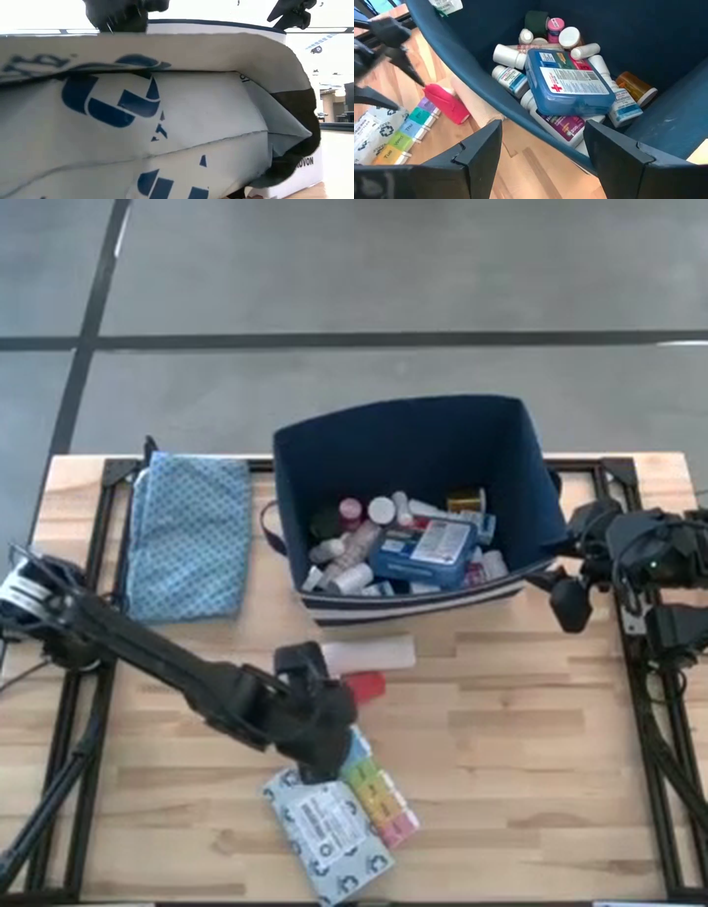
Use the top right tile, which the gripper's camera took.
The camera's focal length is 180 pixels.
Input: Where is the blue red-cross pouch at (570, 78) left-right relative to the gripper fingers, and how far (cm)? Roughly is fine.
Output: From here, 6 cm to the right.
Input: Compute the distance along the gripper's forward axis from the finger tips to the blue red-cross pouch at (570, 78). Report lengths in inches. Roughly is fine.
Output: About 8 in along the axis.
